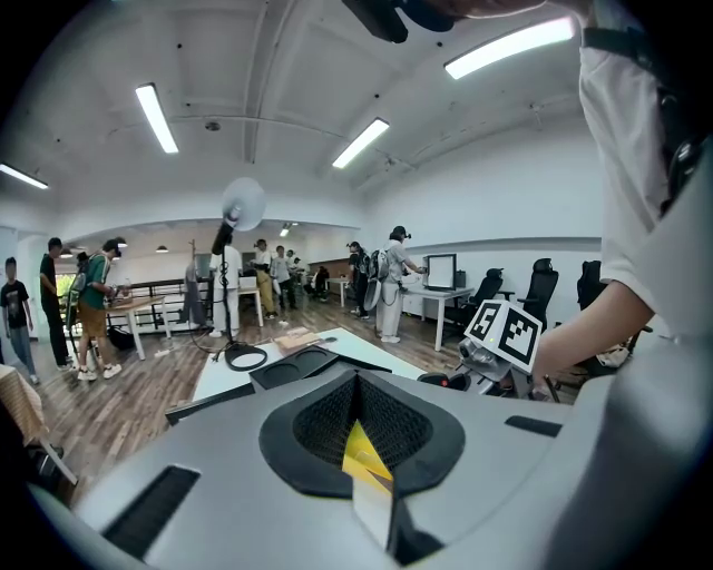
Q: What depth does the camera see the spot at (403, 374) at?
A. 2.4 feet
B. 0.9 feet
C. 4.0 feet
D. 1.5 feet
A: D
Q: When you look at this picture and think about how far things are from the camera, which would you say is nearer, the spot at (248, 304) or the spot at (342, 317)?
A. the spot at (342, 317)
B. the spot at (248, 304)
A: A
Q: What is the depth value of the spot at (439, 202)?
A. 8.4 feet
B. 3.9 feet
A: A
